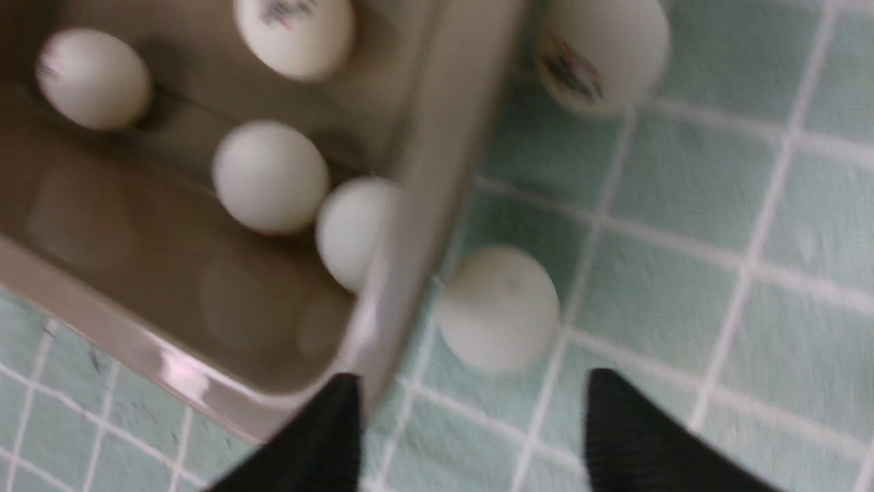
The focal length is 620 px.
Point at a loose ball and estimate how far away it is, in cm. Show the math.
Pixel: (500, 307)
Edge pixels: (456, 268), (543, 355)
Apparent size = √((543 − 456)² + (355 − 268)²) = 123 px
Physical size ≈ 4.3 cm
Distance = focal length × physical size / apparent size = 620 × 4.3 / 123 = 21.7 cm
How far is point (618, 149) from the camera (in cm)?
21.1
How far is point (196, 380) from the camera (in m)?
0.161
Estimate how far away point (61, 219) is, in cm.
20.4
